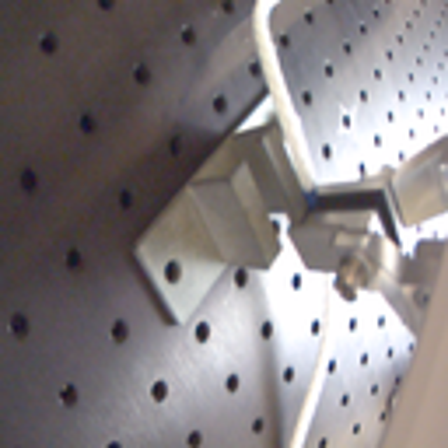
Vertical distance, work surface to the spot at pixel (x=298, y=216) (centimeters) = 2.8
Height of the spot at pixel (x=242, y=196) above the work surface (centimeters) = 2.8
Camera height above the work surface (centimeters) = 12.1
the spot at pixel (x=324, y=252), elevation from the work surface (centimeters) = 4.3
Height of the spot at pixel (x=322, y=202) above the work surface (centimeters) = 3.5
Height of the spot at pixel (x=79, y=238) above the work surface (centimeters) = 0.0
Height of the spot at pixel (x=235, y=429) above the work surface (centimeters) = 0.0
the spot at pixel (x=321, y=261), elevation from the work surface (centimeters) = 4.0
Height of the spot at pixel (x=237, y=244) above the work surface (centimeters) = 1.7
